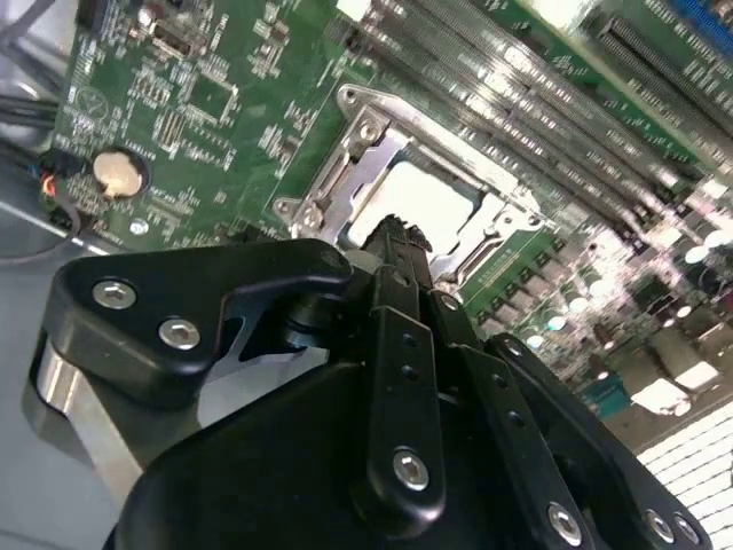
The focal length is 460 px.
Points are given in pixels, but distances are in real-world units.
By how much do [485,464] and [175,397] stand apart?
52mm

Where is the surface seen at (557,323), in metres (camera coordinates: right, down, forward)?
(0.093, 0.024, 0.219)

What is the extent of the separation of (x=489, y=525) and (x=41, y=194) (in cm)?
22.4

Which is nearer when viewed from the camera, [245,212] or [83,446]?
[83,446]

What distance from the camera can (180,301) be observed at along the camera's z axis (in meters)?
0.076

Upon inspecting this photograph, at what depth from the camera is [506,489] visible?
6.9cm

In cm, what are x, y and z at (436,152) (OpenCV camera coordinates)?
(2.9, -4.7, 17.9)

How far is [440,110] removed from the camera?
0.562 ft

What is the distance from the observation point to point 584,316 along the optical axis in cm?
22.6

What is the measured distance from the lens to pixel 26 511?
12.7 centimetres

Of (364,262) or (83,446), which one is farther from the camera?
(364,262)

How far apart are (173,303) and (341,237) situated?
0.128 metres

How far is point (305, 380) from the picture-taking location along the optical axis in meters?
0.080

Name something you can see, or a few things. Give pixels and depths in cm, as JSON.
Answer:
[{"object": "coin battery", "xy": [116, 172], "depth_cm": 18.8}, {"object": "silvery cpu cover", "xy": [345, 160], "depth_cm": 18.1}]

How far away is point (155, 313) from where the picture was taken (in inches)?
2.81

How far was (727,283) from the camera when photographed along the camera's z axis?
202 millimetres

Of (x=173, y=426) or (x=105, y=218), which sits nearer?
(x=173, y=426)

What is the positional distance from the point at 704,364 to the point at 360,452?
8.15 inches
